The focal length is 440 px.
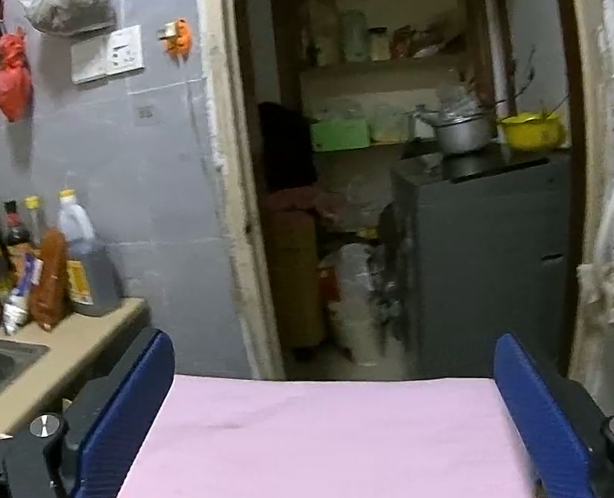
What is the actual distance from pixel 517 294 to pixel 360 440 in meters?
0.903

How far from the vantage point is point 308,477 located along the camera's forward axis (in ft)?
1.337

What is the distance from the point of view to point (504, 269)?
1.146 meters

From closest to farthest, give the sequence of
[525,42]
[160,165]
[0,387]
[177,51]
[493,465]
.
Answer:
[493,465] < [0,387] < [177,51] < [160,165] < [525,42]

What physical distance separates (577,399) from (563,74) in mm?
1349

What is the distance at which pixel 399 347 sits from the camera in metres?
1.902

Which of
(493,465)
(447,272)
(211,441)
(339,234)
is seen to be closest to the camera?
(493,465)

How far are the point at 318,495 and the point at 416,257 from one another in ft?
2.994

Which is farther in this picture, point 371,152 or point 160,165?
point 371,152

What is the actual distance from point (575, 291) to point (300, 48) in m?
1.570

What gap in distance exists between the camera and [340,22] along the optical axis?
185.4cm

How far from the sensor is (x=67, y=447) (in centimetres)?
7.1

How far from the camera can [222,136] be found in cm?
78.2

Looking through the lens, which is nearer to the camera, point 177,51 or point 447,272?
point 177,51

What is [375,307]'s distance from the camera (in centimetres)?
181.9

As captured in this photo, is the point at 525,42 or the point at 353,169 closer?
the point at 525,42

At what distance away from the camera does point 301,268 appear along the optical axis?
5.678ft

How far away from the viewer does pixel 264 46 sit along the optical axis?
1.854m

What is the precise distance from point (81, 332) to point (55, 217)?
289 millimetres

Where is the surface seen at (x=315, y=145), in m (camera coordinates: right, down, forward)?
(0.035, -0.448, 1.890)

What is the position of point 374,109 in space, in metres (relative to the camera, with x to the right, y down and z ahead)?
(0.314, -0.655, 1.987)

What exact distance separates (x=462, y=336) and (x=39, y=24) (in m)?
1.310

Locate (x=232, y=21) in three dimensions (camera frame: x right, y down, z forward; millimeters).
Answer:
(-145, -422, 744)
